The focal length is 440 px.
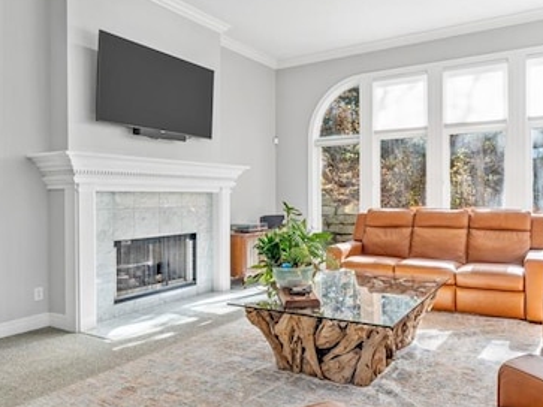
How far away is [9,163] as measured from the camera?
3692 mm

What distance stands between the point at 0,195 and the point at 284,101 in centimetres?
382

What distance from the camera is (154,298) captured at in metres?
4.45

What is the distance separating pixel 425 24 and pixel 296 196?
2789 mm

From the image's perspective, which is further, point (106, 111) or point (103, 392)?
point (106, 111)

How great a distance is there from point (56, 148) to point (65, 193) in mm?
386

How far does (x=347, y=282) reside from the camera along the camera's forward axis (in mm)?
3151

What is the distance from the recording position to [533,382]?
1.18 metres

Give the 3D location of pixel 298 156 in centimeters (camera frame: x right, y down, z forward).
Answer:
(41, -67, 626)

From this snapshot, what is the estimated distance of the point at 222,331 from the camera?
138 inches

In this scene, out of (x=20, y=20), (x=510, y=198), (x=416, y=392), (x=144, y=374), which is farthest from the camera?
(x=510, y=198)

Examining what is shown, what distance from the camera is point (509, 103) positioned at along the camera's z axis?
457 centimetres

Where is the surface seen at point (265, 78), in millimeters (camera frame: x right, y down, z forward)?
(-55, -1782, 6293)

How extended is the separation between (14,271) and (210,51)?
9.58 feet

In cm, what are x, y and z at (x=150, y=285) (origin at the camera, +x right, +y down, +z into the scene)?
(-118, 81, 457)

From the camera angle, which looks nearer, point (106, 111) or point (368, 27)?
point (106, 111)

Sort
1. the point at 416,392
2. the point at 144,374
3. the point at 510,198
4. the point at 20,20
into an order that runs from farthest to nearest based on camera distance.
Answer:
the point at 510,198, the point at 20,20, the point at 144,374, the point at 416,392

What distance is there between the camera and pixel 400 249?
4.59 meters

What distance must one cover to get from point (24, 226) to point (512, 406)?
12.2 feet

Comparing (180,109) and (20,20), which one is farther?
(180,109)

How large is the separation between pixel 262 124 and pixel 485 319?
3940 mm

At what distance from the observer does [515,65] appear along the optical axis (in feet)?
14.8

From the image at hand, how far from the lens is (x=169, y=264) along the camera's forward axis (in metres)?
4.77
